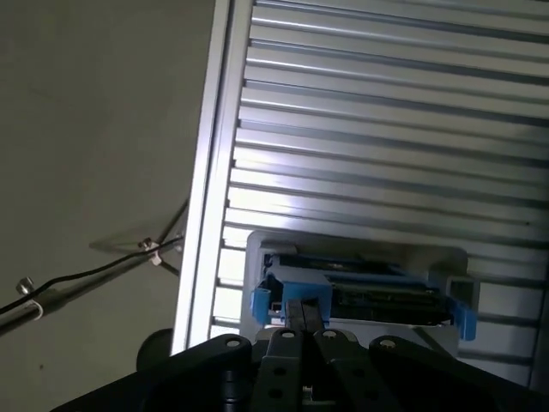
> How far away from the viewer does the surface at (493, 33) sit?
33.2 centimeters
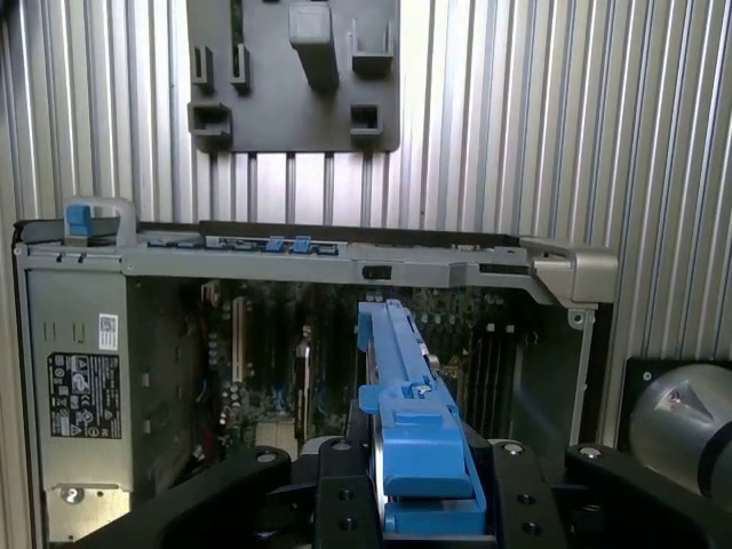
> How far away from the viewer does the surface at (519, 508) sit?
8.7 centimeters
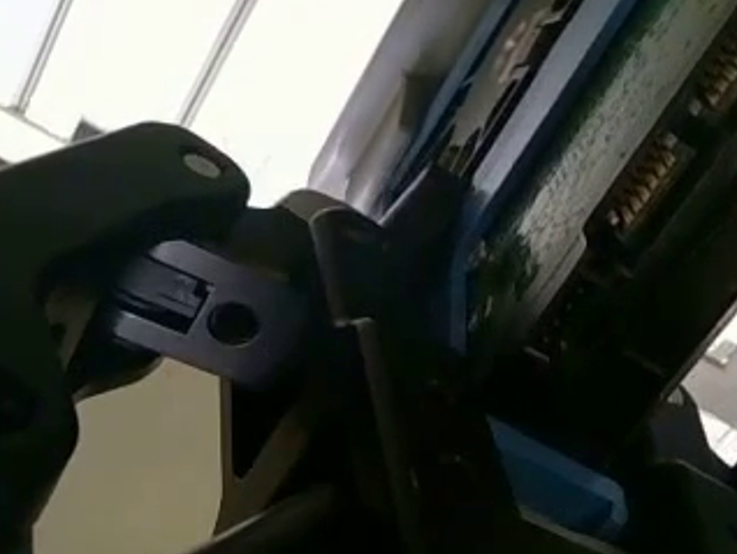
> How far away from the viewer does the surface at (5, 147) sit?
27.4 centimeters
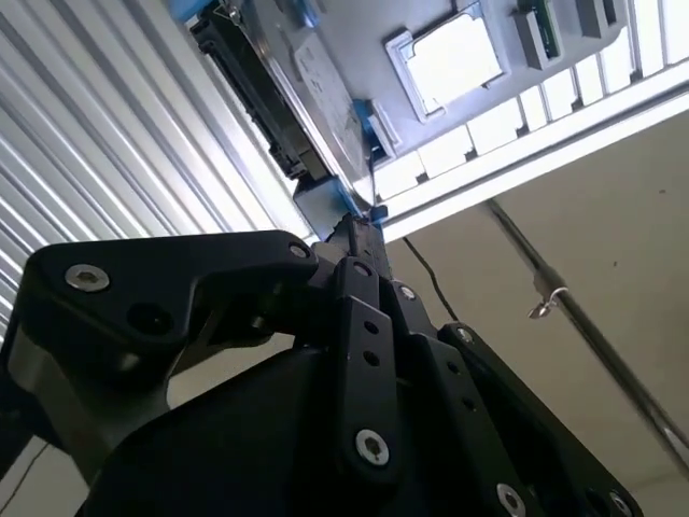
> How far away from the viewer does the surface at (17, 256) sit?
37.2 centimeters
